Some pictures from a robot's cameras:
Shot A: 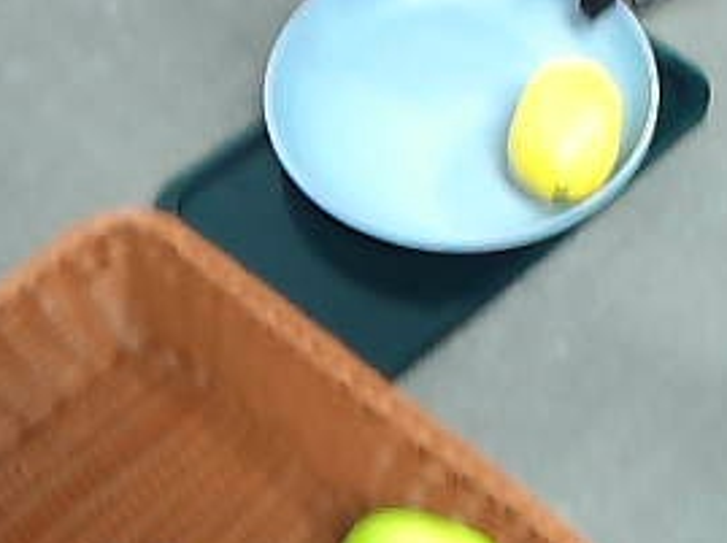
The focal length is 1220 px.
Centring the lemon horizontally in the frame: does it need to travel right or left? left
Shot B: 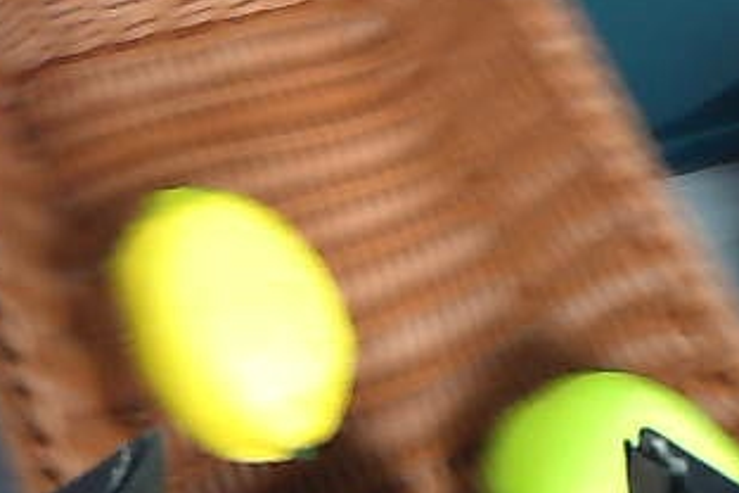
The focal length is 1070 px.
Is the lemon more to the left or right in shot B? left
